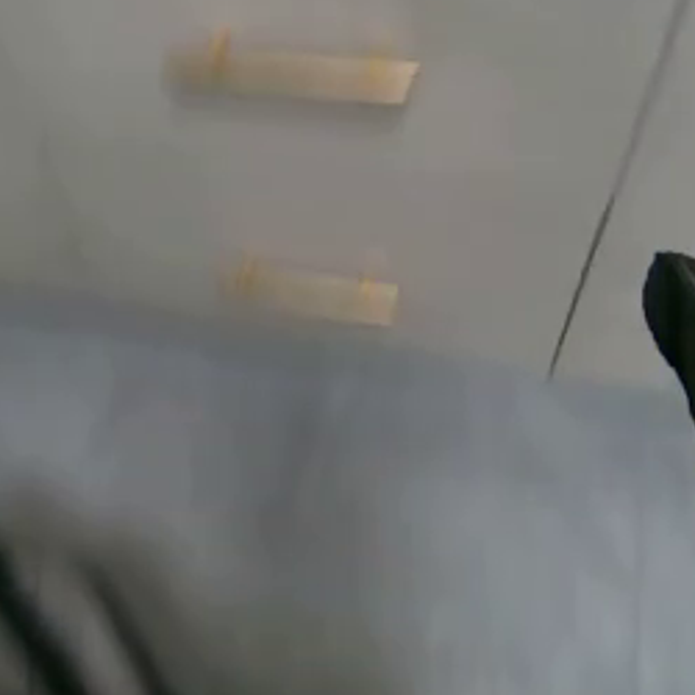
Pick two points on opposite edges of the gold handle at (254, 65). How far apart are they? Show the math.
True span ≈ 14.3 cm
Edge pixels: (170, 57), (408, 80)
Span in the image = √((408 - 170)² + (80 - 57)²) = 239 px
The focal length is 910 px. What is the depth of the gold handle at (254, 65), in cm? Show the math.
Depth = focal length × true span / span in the image = 910 × 14.3 / 239 = 54.4 cm
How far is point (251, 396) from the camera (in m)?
0.868
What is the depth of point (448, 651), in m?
0.715
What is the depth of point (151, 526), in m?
0.812
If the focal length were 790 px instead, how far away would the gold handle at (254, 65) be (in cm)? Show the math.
Depth = focal length × true span / span in the image = 790 × 14.3 / 239 = 47.3 cm
